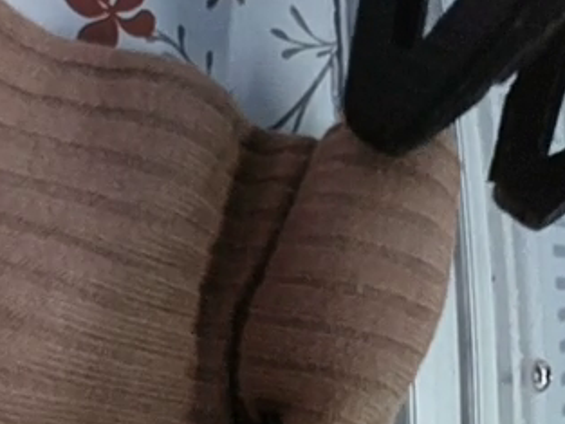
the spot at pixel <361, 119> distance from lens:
9.3 cm.
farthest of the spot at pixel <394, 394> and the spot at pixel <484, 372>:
The spot at pixel <484, 372>.
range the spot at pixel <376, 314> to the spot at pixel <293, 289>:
1.3 cm.
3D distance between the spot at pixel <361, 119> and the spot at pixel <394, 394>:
4.2 cm.
